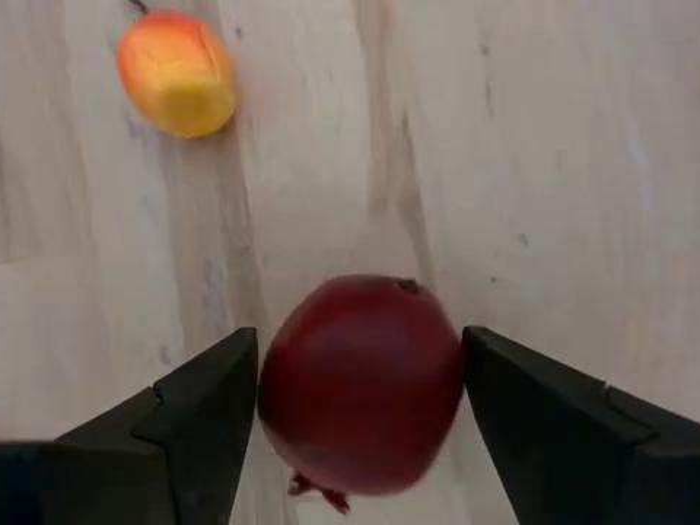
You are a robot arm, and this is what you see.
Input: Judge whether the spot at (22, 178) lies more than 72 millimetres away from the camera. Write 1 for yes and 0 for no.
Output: 1
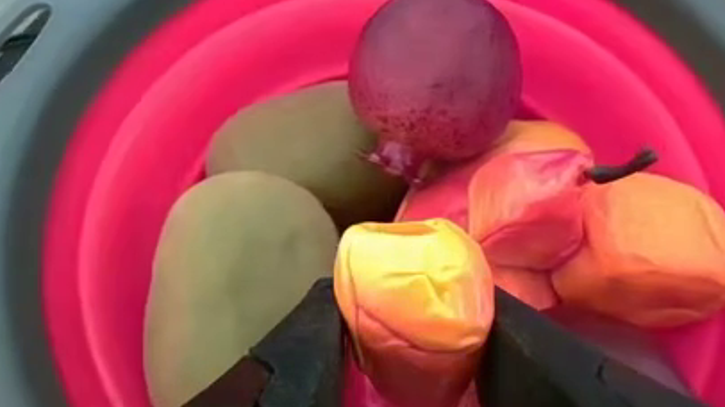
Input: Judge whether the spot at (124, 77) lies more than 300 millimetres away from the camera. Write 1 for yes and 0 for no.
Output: 0
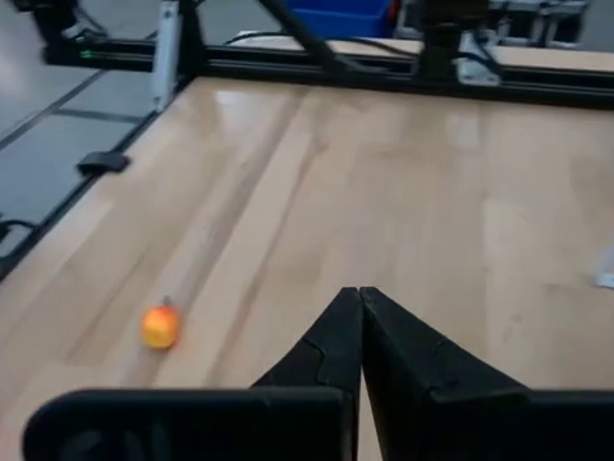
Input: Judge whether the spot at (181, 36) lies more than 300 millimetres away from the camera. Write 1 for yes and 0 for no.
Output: 1
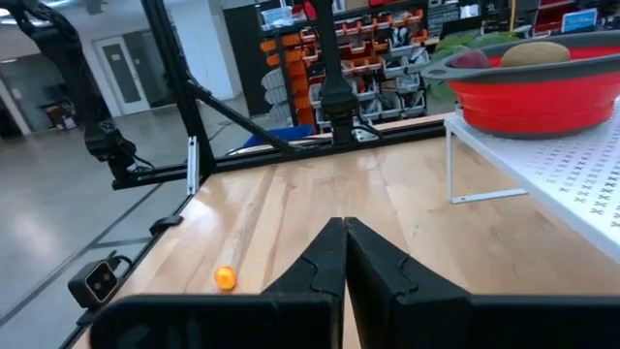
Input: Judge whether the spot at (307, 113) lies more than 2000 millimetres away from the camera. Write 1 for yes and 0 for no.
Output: 1
